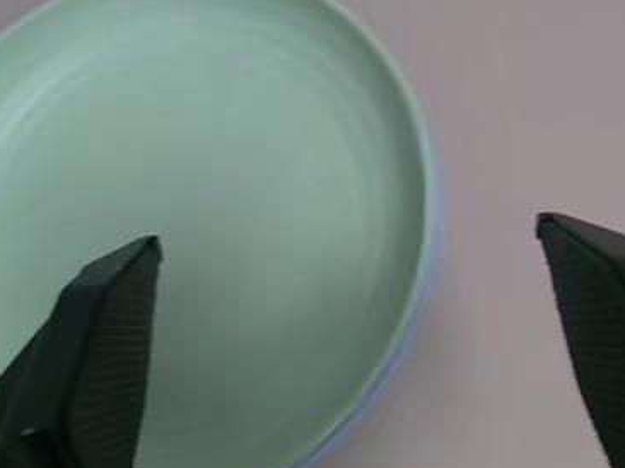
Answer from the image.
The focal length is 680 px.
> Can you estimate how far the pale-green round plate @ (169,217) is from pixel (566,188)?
It's about 143mm.
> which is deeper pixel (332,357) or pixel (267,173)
My answer is pixel (267,173).
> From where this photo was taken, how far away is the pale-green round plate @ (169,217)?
The camera is 253mm from the pale-green round plate @ (169,217).
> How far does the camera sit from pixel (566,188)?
Approximately 235mm.
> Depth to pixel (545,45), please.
Depth: 251mm.
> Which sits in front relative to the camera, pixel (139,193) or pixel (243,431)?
The closer one is pixel (243,431).
